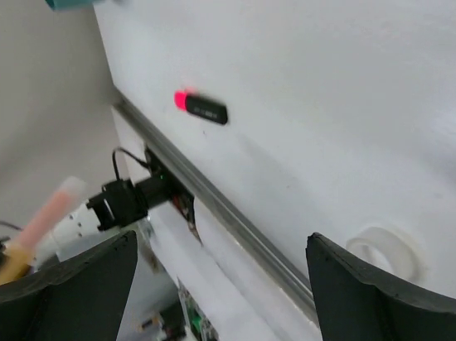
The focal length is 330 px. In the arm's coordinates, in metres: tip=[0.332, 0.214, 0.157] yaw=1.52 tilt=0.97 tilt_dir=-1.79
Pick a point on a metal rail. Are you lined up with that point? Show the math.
Metal rail: pixel (268, 256)
Going straight down, the gripper lands at: (405, 142)
Offset right in the picture ~ -0.118 m
Offset up in the picture ~ -0.245 m
Picture right, in the arm's axes = (cos(yaw), sin(yaw)) = (cos(1.52), sin(1.52)) = (0.051, 0.999)
Picture up, in the arm's axes = (-sin(yaw), cos(yaw)) = (-0.999, 0.051)
Move = offset right * picture right + offset up * picture up = -0.118 * (0.051, 0.999) + (-0.245) * (-0.999, 0.051) = (0.239, -0.130) m
Goal = tip + move = (0.332, 0.214) + (0.239, -0.130) = (0.571, 0.084) m
Distance to move = sqrt(0.239**2 + (-0.130)**2) = 0.272 m
Lined up (within 0.02 m)? 0.272 >= 0.02, so no
